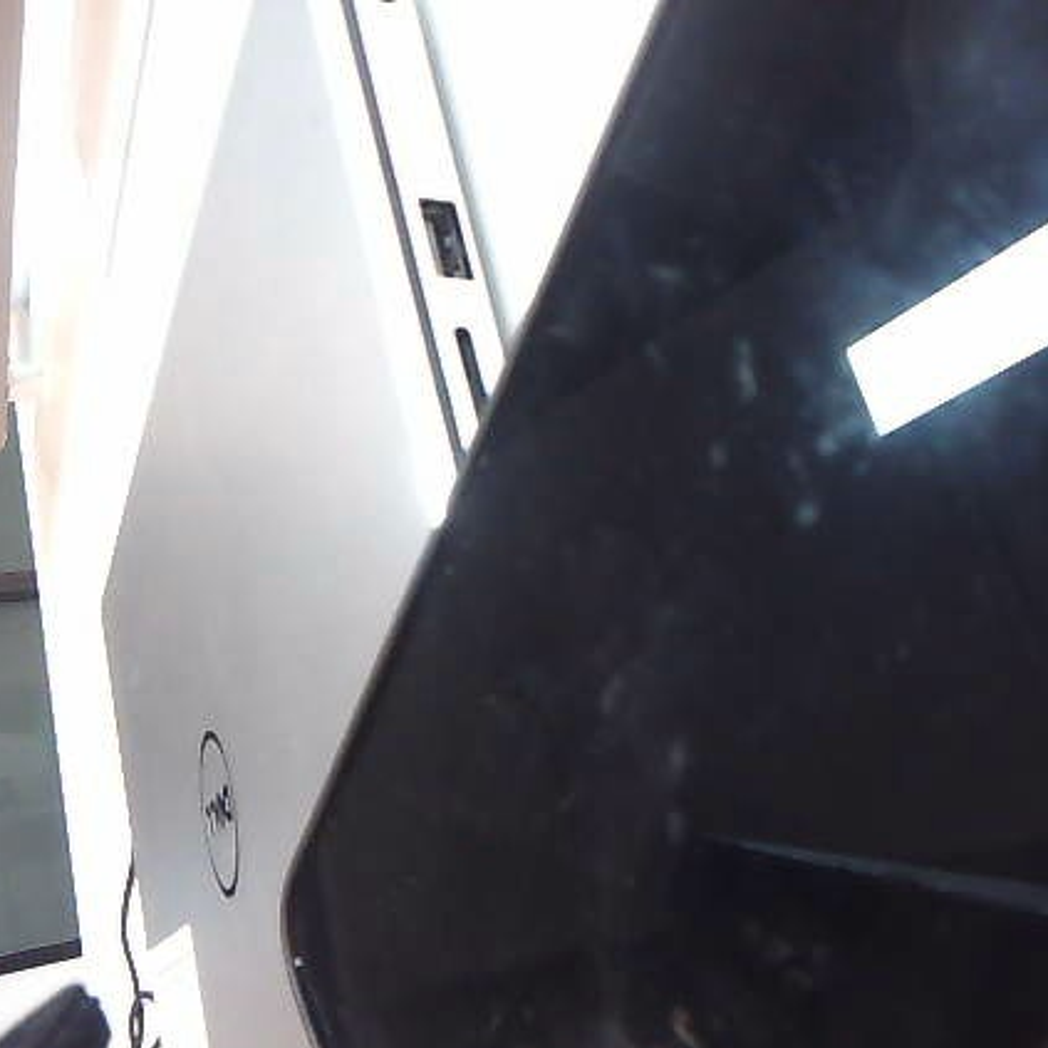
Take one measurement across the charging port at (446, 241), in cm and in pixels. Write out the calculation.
Physical size ≈ 1.2 cm
Opposite edges: (436, 201), (456, 275)
Size in pixels = √((456 − 436)² + (275 − 201)²) = 77 px
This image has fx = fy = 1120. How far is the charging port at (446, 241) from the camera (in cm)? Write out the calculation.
Depth = focal length × physical size ÷ size in pixels = 1120 × 1.2 ÷ 77 = 17.5 cm
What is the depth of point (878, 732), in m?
0.089
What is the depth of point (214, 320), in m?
0.223
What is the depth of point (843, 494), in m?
0.091
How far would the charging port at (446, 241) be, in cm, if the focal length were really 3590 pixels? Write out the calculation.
Depth = focal length × physical size ÷ size in pixels = 3590 × 1.2 ÷ 77 = 55.9 cm
